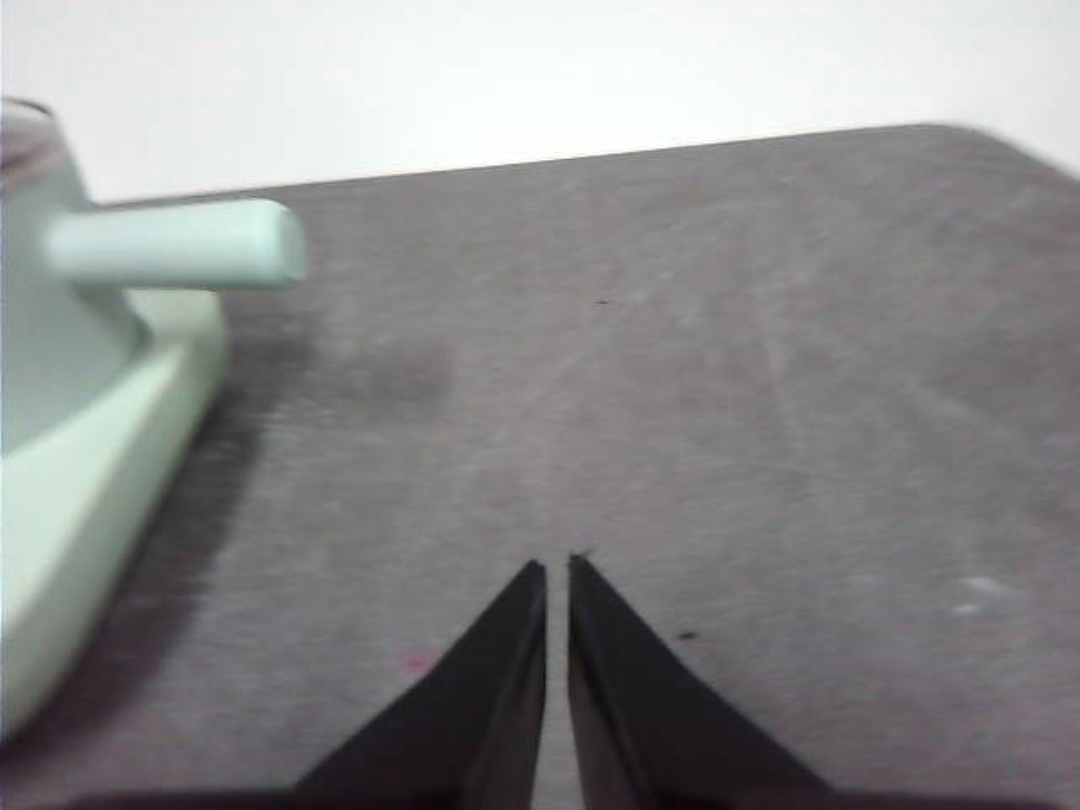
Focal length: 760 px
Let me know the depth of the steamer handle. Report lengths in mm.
259 mm
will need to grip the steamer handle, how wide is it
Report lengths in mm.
28 mm
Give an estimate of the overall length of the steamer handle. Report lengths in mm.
88 mm
